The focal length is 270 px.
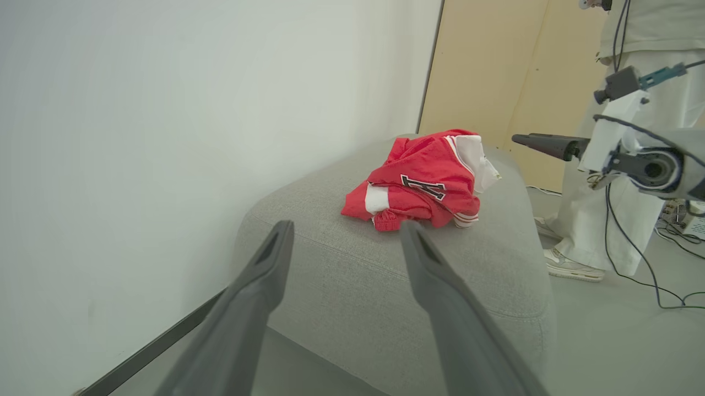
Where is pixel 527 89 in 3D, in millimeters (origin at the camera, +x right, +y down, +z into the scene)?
(1074, -624, 1602)

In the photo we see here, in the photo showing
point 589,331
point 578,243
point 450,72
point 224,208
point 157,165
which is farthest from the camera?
point 450,72

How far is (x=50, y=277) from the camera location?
14.04 inches

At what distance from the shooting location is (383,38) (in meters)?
1.040

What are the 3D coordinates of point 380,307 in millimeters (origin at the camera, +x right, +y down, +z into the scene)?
(42, 163, 376)

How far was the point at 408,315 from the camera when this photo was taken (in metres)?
0.361

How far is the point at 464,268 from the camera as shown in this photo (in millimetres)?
373

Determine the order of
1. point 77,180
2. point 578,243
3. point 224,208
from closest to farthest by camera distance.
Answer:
1. point 77,180
2. point 224,208
3. point 578,243

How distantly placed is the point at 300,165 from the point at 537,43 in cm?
162.1

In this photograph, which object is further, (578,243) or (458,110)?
(458,110)

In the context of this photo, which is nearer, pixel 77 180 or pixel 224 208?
pixel 77 180

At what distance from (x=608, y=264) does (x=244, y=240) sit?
1.113 metres

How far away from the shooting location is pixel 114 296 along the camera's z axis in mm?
444

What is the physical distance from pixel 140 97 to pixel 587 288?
1.277 m

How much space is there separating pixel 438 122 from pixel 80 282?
194.0 centimetres

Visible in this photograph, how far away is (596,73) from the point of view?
1.423m

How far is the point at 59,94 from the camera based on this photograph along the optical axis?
0.313m

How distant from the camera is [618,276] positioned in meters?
0.921

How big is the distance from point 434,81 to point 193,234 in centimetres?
178.3

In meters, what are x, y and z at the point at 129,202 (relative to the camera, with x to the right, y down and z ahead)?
(-0.358, 0.017, 0.426)

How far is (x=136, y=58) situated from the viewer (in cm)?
37.4

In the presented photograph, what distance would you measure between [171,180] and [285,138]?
29.8 centimetres

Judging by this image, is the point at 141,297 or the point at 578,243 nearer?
the point at 141,297
